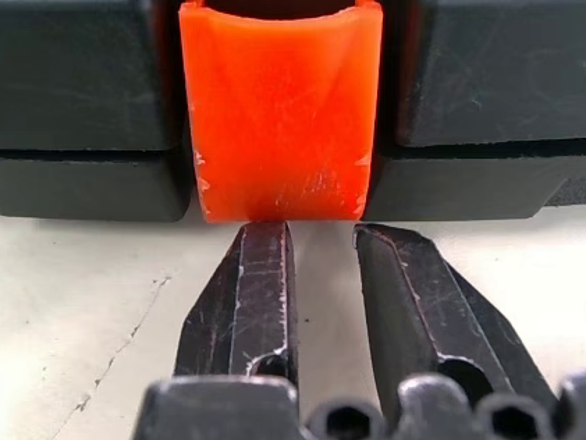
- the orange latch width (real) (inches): 1.0
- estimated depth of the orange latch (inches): 3.0
